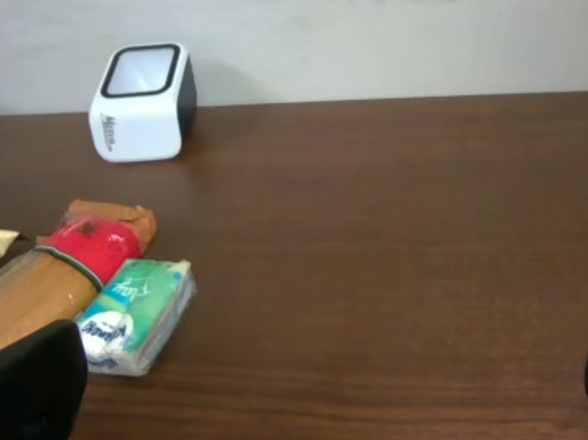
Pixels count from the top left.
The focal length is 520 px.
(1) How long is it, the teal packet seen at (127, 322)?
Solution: 74 mm
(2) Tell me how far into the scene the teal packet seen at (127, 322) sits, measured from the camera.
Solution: 299 mm
